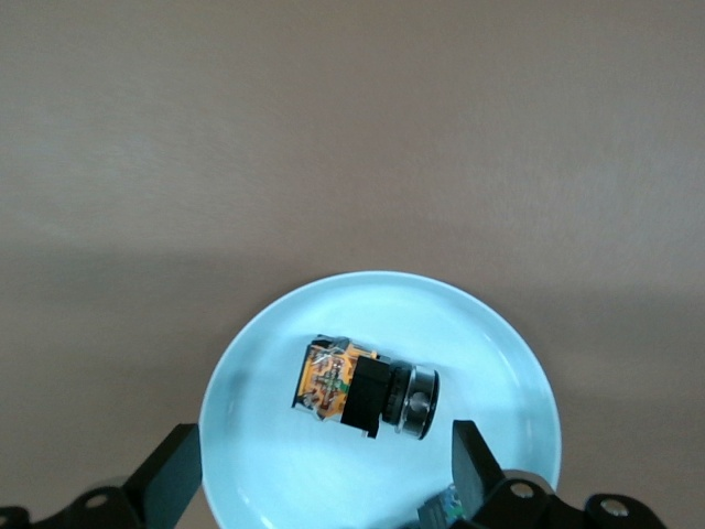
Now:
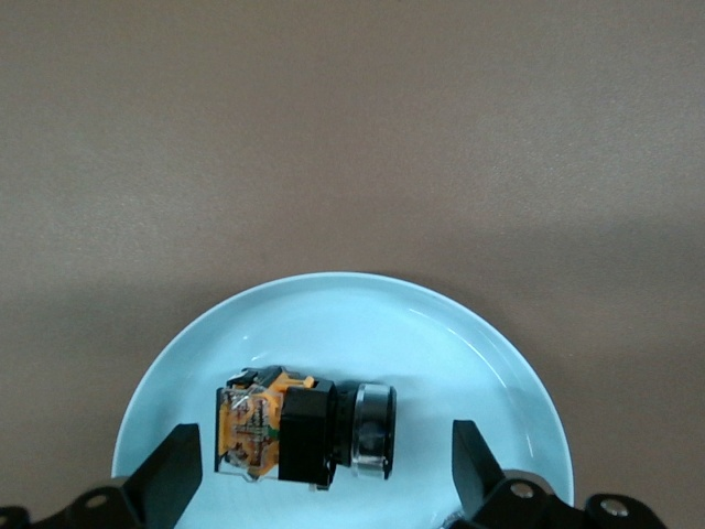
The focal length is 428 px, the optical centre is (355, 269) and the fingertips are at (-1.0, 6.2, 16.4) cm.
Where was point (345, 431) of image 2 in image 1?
[399, 396]
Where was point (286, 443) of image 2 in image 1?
[353, 396]
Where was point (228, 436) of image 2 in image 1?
[308, 383]
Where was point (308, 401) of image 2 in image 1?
[374, 368]
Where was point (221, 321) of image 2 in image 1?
[313, 294]
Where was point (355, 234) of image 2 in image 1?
[428, 247]
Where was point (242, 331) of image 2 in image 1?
[324, 305]
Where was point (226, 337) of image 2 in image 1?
[310, 308]
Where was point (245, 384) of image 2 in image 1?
[324, 345]
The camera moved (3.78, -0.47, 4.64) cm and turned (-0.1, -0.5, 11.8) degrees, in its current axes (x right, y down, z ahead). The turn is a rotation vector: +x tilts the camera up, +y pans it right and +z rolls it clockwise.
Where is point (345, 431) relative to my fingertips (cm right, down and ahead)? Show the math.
Match in image 1: (399, 396)
Lens distortion: small
Without the rotation = (399, 396) rotated by (0.1, 0.5, -11.8) degrees = (428, 383)
Disparity in x = 428 - 345 = 83 px
Pixels from centre = 428 - 355 = 73 px
Depth = (focal length · move right - pixels from centre · move ahead) / disparity = (428 · 3.78 - 73 · 4.64) / 83 = (1617.84 - 338.72) / 83 = 1279.12 / 83 = 15.4 cm
Right of the camera = (x - centre x) · depth / focal length = (345 - 355) · 15.4 / 428 = -0.4 cm
Down from the camera = (y - centre y) · depth / focal length = (431 - 269) · 15.4 / 428 = 5.8 cm
Offset = (right, down, depth) - fingertips = (-0.4, 5.8, 15.4) - (-1.0, 6.2, 16.4) = (0.6, -0.4, -1.0) cm
Between the fingers? yes
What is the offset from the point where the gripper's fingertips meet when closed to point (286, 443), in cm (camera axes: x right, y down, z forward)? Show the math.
Match in image 1: (353, 396)
Lens distortion: small
Without the rotation = (353, 396) rotated by (0.1, 0.5, -11.8) degrees = (383, 393)
Disparity in x = 383 - 286 = 97 px
Pixels from centre = 383 - 355 = 28 px
Depth = (focal length · move right - pixels from centre · move ahead) / disparity = (428 · 3.78 - 28 · 4.64) / 97 = (1617.84 - 129.92) / 97 = 1487.92 / 97 = 15.3 cm
Right of the camera = (x - centre x) · depth / focal length = (286 - 355) · 15.3 / 428 = -2.5 cm
Down from the camera = (y - centre y) · depth / focal length = (443 - 269) · 15.3 / 428 = 6.2 cm
Offset = (right, down, depth) - fingertips = (-2.5, 6.2, 15.3) - (-1.0, 6.2, 16.4) = (-1.5, 0.0, -1.1) cm
Between the fingers? yes
